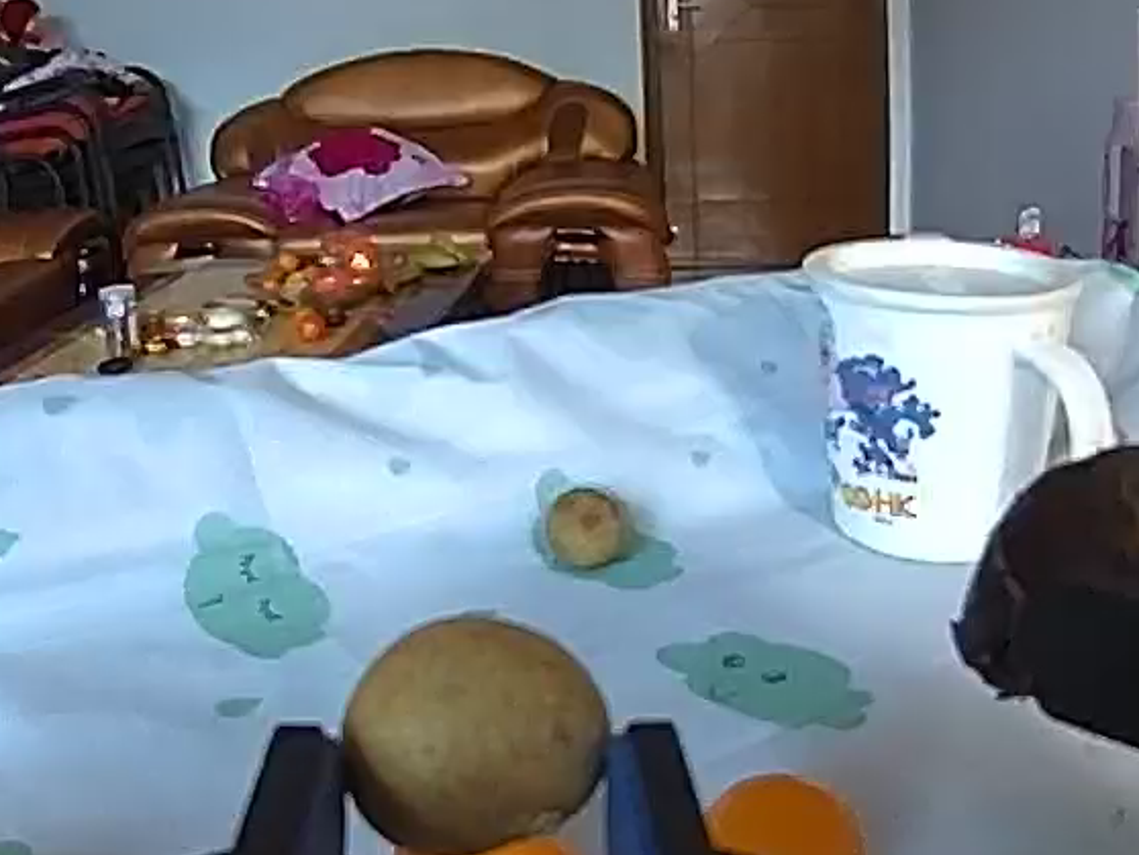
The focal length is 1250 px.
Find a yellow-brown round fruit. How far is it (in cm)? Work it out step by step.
Location: (480, 731)
Endpoints: (439, 621), (507, 841)
Span in pixels = sqrt((507 - 439)^2 + (841 - 621)^2) = 230 px
True span ≈ 2.3 cm
Distance = focal length * true span / span in pixels = 1250 * 2.3 / 230 = 12.5 cm
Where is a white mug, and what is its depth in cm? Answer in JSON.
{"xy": [956, 390], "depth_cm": 38.0}
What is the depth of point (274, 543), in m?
0.422
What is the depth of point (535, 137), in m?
3.814
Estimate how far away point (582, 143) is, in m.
3.810
